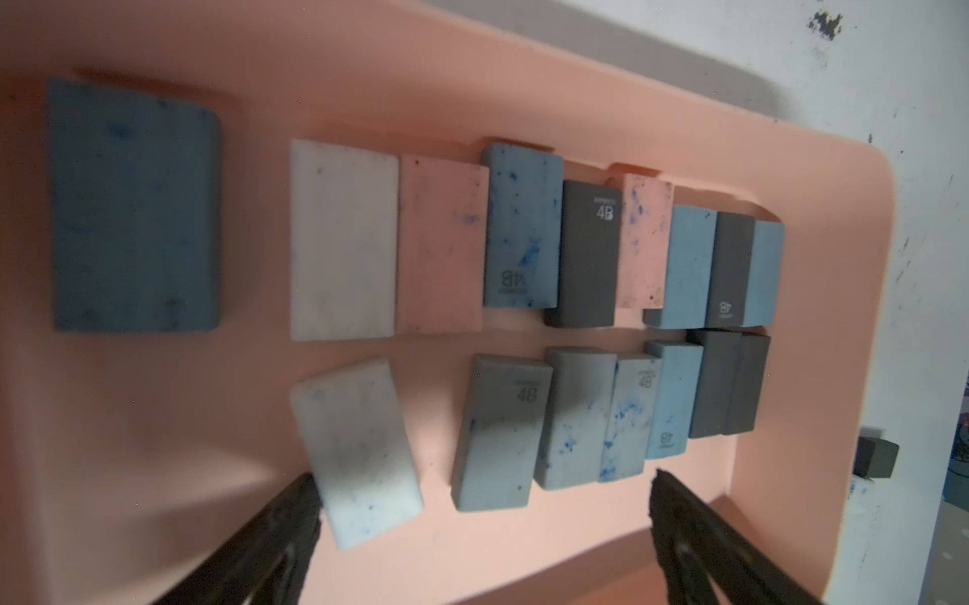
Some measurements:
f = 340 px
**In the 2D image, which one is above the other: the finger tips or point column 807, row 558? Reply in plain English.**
The finger tips appear above point column 807, row 558 in the 2D image.

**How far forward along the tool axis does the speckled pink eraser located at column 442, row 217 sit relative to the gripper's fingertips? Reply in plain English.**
Still 3.2 cm.

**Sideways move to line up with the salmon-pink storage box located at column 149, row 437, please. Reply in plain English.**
My estimate is 8.1 cm left.

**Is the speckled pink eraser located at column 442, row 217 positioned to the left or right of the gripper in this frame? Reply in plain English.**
Left, as far as I can tell.

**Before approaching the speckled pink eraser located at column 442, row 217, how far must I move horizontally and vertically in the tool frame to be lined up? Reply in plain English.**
It's 1.1 cm left and 6.3 cm up.

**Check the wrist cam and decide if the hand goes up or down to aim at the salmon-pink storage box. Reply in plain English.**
That's a move up.

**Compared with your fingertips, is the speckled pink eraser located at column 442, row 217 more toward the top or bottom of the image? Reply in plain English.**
The speckled pink eraser located at column 442, row 217 is closer to the top edge than the fingertips.

